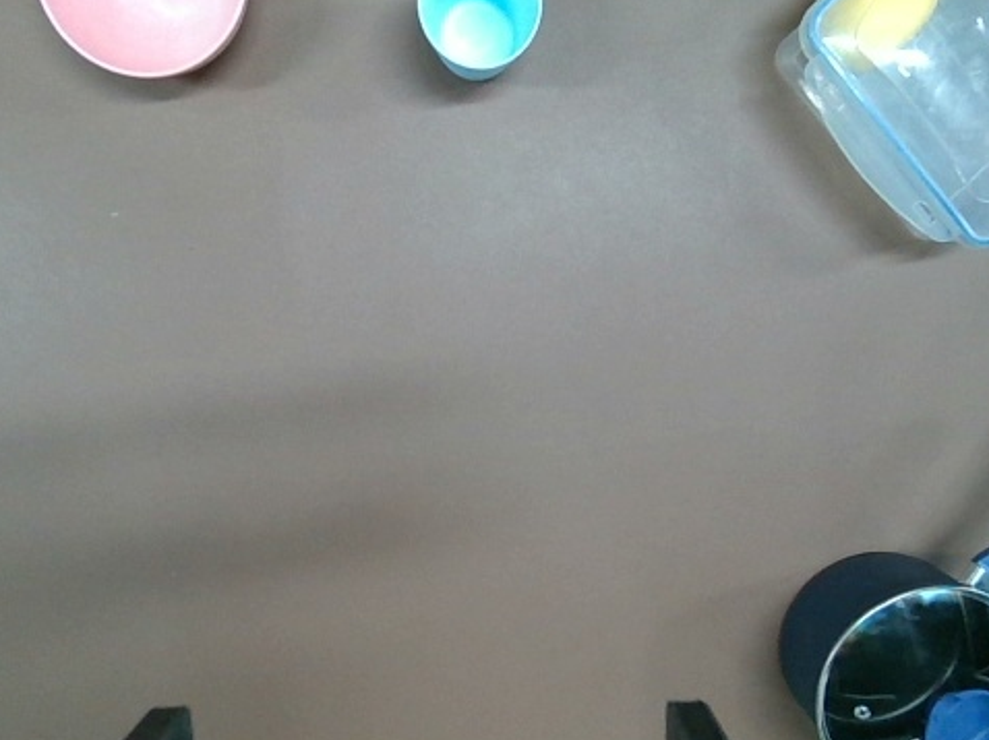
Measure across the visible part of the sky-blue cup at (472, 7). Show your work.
Actual size ≈ 7.9 cm
Edge pixels: (418, 7), (541, 7)
Size in the image = 541 - 418 = 123 px
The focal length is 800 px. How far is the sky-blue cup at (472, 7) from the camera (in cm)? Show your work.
Depth = focal length · actual size / size in the image = 800 · 7.9 / 123 = 51.4 cm
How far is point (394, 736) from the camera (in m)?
0.664
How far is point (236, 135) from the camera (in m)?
0.568
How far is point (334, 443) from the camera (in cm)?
61.5
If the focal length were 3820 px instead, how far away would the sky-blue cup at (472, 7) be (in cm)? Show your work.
Depth = focal length · actual size / size in the image = 3820 · 7.9 / 123 = 245.3 cm
